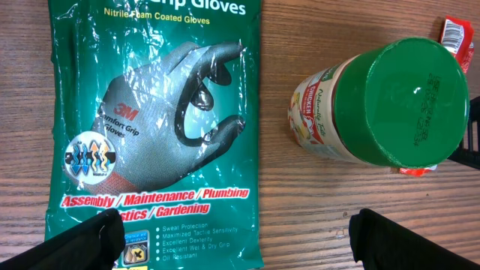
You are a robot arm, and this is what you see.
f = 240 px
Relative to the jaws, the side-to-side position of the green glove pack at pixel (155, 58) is 0.053 m to the left.
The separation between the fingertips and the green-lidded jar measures 0.084 m.
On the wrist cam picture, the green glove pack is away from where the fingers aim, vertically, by 0.048 m up.
